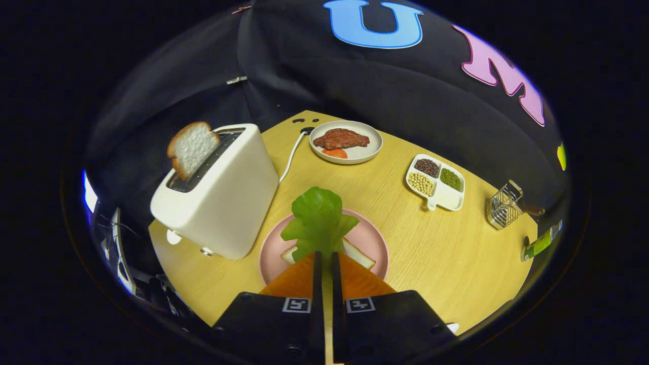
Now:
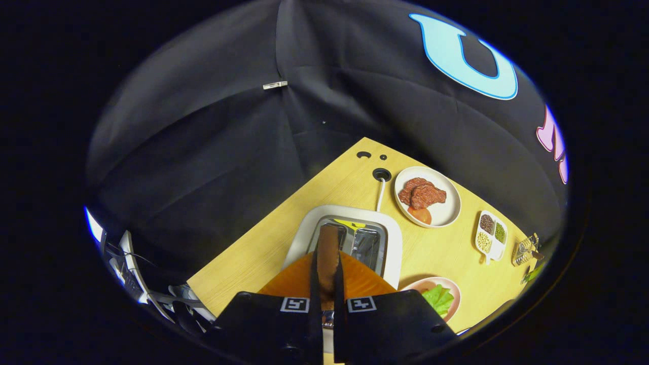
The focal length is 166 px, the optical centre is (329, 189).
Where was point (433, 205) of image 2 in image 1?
[352, 147]
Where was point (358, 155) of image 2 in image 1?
[293, 121]
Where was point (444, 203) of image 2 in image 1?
[367, 147]
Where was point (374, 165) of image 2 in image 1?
[305, 126]
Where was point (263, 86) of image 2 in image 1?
[227, 81]
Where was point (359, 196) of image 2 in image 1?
[280, 147]
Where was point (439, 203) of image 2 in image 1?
[360, 146]
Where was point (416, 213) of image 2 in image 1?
[329, 152]
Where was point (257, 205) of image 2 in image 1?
hidden
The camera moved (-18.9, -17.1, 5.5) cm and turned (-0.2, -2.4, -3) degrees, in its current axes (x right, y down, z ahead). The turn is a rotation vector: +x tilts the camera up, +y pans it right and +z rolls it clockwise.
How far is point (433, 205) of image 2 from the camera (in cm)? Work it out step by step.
Match in image 1: (352, 147)
Lens distortion: too large to triangulate
Estimated depth ≈ 38.0 cm
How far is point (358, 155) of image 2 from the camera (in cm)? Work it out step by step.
Match in image 1: (293, 121)
Lens distortion: too large to triangulate
Estimated depth ≈ 52.9 cm
